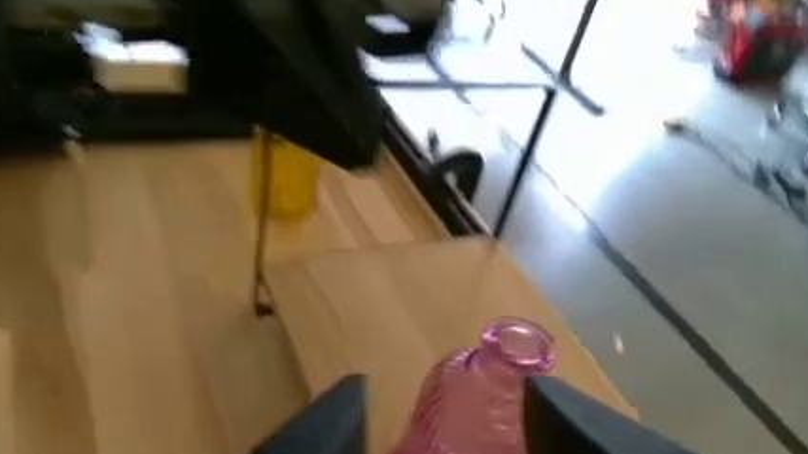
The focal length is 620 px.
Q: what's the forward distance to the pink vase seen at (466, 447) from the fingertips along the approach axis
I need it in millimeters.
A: The gripper's remaining advance to be level with the pink vase seen at (466, 447) is 130 millimeters.
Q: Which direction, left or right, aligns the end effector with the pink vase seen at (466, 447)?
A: In the photo, the pink vase seen at (466, 447) is found to the right of the gripper.
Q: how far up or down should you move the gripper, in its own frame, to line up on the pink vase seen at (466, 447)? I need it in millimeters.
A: The TCP, moving up or down in the gripper's frame to center on the pink vase seen at (466, 447), needs to go 100 millimeters down.
